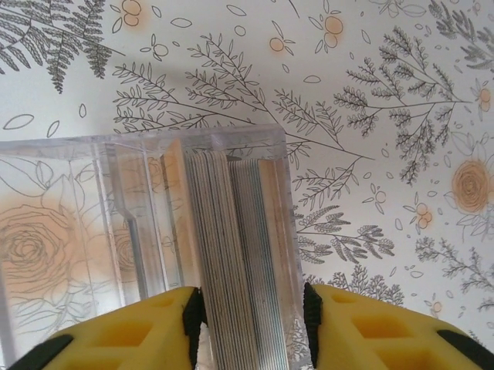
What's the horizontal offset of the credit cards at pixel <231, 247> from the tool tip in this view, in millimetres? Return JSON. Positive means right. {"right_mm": -7}
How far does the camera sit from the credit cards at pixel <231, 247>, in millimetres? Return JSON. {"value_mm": 105}
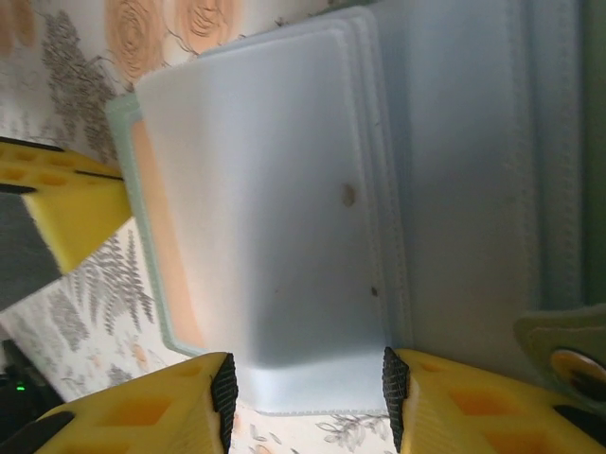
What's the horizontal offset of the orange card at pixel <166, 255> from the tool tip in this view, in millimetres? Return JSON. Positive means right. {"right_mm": -53}
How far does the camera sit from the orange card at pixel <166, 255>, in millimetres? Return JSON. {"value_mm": 139}
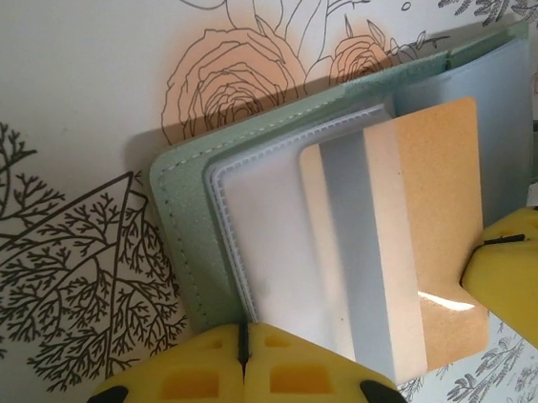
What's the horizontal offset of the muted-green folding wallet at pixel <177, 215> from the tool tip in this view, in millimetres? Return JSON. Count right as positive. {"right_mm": -14}
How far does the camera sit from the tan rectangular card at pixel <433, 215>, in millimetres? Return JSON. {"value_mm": 106}
